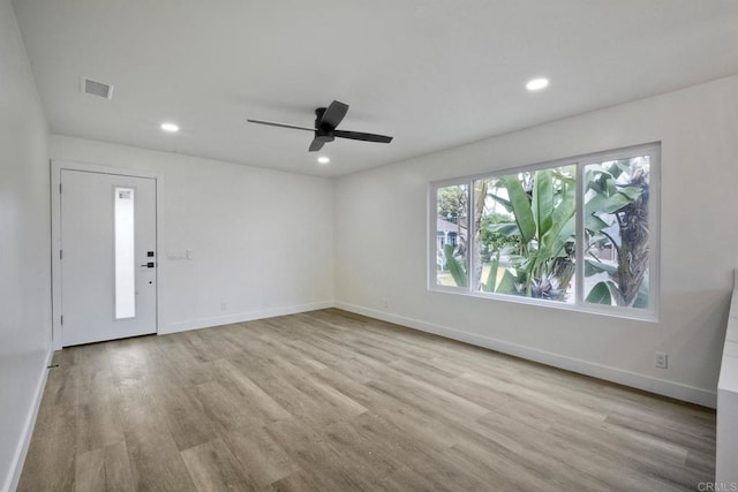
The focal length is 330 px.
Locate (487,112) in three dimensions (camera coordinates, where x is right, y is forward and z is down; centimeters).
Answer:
(121, 335, -136)

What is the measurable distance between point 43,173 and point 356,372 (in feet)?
12.8

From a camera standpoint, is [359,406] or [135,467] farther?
[359,406]

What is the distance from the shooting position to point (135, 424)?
8.00 feet

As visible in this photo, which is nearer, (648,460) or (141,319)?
(648,460)

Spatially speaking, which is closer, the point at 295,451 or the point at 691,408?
the point at 295,451

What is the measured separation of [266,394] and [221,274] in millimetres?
2967

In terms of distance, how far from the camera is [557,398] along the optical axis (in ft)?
9.39

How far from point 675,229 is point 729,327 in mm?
1250

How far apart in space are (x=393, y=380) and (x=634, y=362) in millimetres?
2254

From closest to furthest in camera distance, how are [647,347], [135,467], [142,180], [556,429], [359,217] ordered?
[135,467]
[556,429]
[647,347]
[142,180]
[359,217]

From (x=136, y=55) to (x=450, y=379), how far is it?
148 inches

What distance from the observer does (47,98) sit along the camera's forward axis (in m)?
3.04

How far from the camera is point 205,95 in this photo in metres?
2.97

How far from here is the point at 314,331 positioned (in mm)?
4988

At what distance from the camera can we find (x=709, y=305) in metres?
2.71

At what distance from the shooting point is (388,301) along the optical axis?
18.4 ft

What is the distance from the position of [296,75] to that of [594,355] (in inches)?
151

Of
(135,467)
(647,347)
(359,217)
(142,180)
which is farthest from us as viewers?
(359,217)

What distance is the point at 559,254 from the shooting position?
12.0ft

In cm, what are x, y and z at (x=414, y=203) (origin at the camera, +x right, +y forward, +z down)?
(71, 514, -67)

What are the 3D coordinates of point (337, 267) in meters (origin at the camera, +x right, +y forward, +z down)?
(-0.65, 6.72, 0.45)

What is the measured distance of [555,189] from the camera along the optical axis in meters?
3.74
